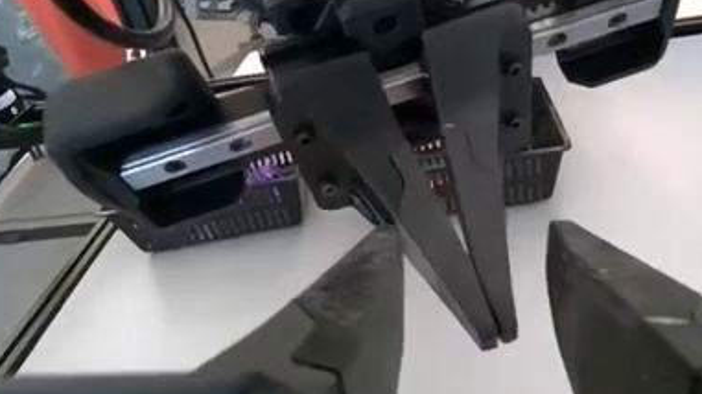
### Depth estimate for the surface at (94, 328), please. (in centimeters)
42.8 centimeters

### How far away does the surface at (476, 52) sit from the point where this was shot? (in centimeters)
14.9 centimeters

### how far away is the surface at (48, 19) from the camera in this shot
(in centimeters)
244.7 centimeters

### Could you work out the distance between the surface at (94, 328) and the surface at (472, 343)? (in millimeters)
256 millimeters

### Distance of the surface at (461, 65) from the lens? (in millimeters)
149 millimeters

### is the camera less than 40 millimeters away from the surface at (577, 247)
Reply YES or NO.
NO

